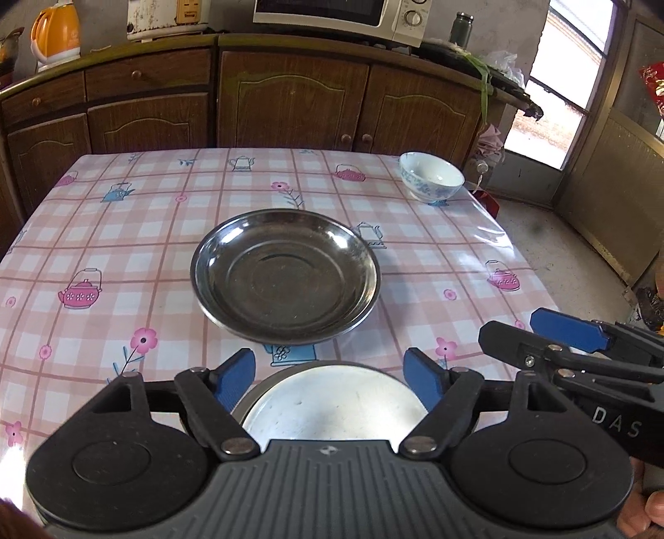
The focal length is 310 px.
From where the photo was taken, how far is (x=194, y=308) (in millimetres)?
316

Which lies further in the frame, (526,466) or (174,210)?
(174,210)

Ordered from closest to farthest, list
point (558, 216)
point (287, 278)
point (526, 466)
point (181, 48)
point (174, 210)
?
1. point (526, 466)
2. point (287, 278)
3. point (174, 210)
4. point (181, 48)
5. point (558, 216)

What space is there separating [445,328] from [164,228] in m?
0.400

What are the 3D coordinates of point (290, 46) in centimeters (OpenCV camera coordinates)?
(-9.4, -55.7, 56.8)

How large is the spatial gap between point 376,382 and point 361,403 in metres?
0.021

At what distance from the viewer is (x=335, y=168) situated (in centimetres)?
59.0

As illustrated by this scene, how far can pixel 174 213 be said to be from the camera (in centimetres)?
41.8

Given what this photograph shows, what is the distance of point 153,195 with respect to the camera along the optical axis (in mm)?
440

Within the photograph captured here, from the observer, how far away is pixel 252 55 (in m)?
0.574

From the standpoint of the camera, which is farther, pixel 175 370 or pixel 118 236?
pixel 118 236

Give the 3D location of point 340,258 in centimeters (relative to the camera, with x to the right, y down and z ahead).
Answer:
(1.2, -3.0, 39.0)

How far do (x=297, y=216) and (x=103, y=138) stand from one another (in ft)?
2.283

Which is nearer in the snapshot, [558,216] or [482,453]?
[482,453]

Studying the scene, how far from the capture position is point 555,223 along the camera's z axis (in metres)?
1.736

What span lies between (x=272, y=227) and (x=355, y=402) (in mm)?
253

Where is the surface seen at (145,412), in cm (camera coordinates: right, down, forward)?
(-4.9, 3.4, 6.6)

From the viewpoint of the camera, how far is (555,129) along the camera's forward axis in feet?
4.850

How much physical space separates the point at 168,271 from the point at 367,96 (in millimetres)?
658

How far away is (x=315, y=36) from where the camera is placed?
636 mm

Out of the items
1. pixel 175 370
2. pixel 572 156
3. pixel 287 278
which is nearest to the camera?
pixel 175 370

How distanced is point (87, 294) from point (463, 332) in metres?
0.465

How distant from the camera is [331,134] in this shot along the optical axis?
762 mm
